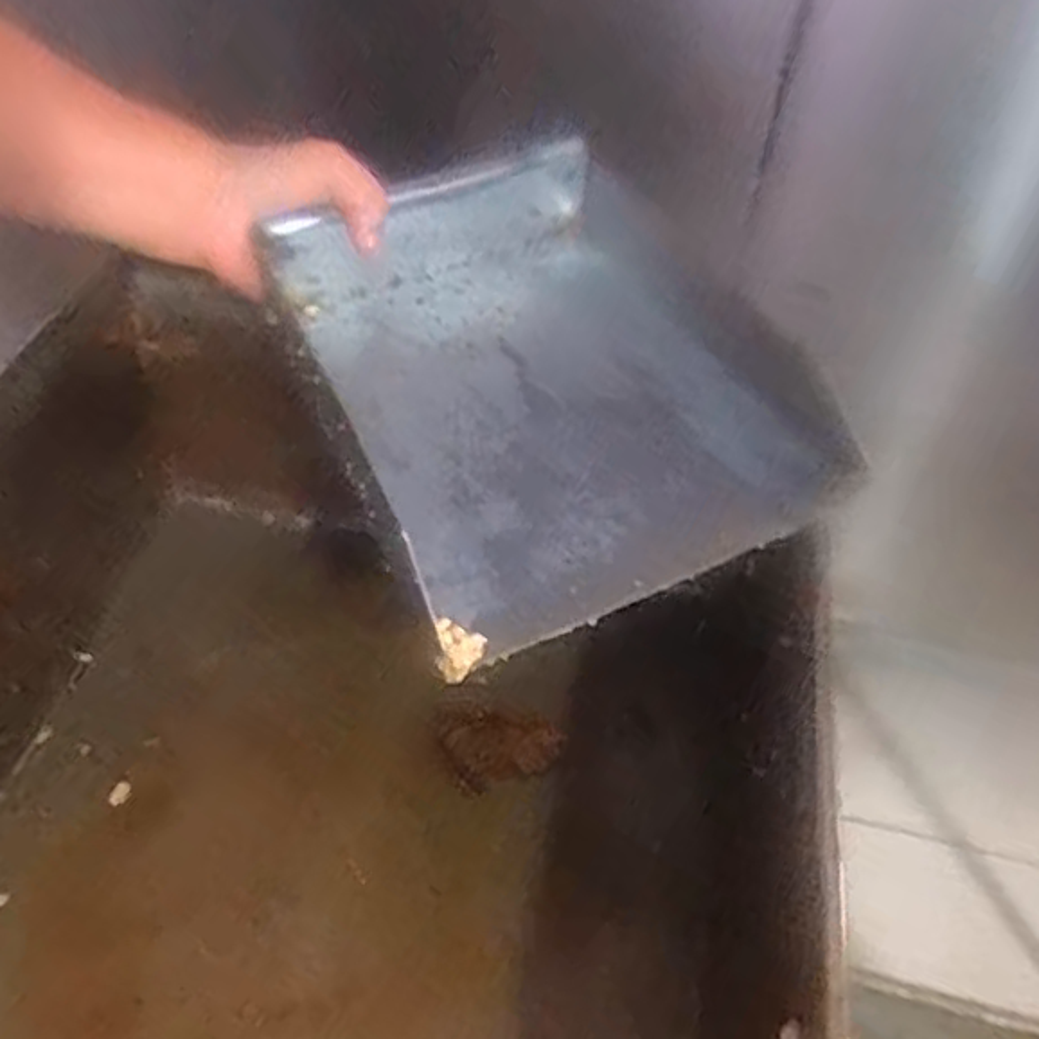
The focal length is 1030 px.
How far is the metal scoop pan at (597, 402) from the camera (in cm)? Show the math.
Edges: (470, 164), (658, 594)
Real size ≈ 23.9 cm
Size in the image = √((658 − 470)² + (594 − 164)²) = 469 px
Distance = focal length × real size ÷ size in the image = 1030 × 23.9 ÷ 469 = 52.5 cm
